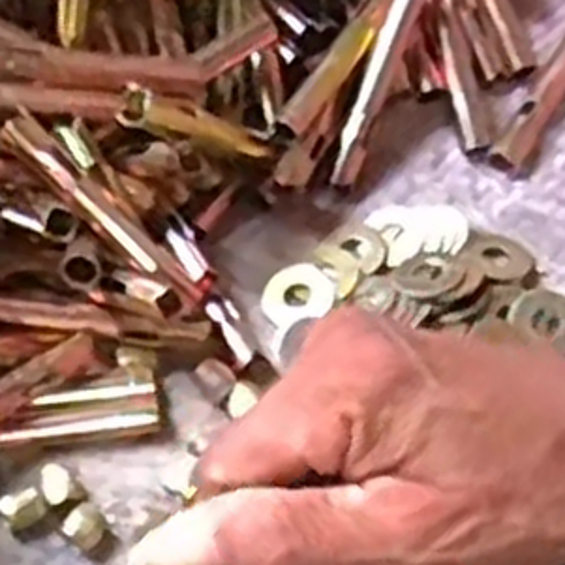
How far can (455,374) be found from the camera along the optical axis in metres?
0.320

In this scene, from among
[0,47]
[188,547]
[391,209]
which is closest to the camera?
[188,547]

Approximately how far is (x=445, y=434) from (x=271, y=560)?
0.168 ft

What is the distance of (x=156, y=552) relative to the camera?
30.9 cm

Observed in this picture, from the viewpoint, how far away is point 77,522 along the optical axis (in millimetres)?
399

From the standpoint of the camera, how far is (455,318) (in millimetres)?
443

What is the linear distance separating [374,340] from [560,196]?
0.192m

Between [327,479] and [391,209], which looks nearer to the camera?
[327,479]

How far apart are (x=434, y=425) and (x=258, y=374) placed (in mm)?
125

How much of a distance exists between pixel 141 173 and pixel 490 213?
0.432 ft

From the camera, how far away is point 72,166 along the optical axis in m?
0.414

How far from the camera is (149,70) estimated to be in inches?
17.29

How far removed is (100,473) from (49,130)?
0.114 metres

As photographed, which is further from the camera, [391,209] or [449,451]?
[391,209]

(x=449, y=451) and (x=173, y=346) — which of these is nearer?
(x=449, y=451)

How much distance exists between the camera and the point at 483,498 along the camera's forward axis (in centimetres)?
31.1

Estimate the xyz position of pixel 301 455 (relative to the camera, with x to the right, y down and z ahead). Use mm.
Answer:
(4, 42, 316)

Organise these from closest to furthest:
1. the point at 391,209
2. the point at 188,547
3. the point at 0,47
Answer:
the point at 188,547, the point at 0,47, the point at 391,209

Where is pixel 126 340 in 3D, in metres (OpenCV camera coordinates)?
(-0.052, 0.019, 0.430)

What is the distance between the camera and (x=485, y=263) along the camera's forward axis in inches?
18.15

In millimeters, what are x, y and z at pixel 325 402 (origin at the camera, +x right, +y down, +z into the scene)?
(10, 29, 313)

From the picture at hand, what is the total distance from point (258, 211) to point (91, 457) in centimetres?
11.4

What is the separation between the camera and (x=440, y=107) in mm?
505
